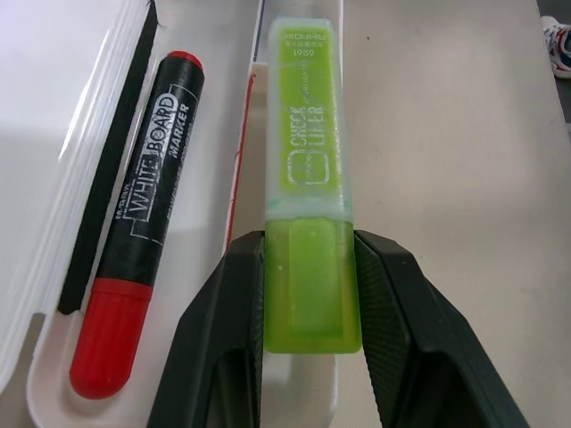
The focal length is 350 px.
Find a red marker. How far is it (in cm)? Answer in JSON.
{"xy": [143, 241], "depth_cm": 12.0}
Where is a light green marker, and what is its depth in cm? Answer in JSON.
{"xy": [305, 152], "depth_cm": 9.8}
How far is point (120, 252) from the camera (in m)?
0.12
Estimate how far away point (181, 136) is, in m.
0.14
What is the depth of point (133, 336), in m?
0.11
